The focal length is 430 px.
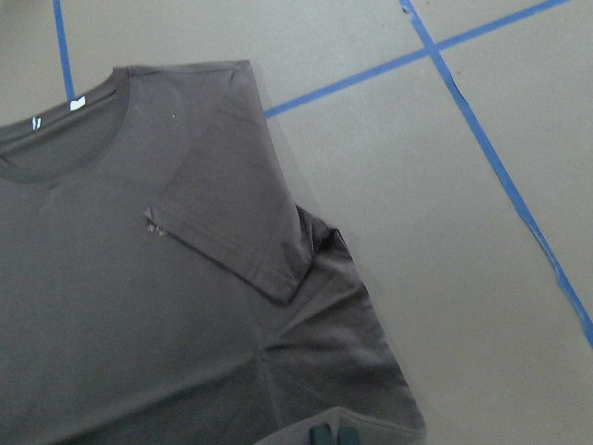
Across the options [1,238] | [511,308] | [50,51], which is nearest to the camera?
[511,308]

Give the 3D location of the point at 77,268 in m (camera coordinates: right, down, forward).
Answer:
(-0.220, 0.047, 0.428)

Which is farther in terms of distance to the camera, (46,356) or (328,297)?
(46,356)

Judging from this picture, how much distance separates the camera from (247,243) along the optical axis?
40.6cm

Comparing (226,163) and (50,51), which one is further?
(50,51)

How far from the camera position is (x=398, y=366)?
35.1 centimetres

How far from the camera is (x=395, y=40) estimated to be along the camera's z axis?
0.46m

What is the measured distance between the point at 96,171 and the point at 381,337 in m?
0.34

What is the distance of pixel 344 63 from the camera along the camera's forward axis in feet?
1.50

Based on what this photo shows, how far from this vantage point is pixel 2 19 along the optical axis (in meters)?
0.57

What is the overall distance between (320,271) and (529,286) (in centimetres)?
17.5

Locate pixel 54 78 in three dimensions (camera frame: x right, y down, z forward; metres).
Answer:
(-0.297, -0.174, 0.521)

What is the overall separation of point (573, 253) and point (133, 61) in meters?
0.50

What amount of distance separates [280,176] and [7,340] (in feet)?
1.02

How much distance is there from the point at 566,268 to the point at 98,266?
426 mm

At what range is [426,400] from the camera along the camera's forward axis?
1.114 ft

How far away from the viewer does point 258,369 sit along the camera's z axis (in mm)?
368

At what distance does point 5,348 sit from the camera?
41.3cm

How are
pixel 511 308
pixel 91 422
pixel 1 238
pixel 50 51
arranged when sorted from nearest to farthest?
pixel 511 308 < pixel 91 422 < pixel 1 238 < pixel 50 51

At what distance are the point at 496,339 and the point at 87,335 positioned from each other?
36.3 cm

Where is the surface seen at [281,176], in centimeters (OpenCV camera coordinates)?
(-1.6, -4.4, 42.5)

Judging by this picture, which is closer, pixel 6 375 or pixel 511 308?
pixel 511 308

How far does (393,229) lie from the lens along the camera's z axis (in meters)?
0.39
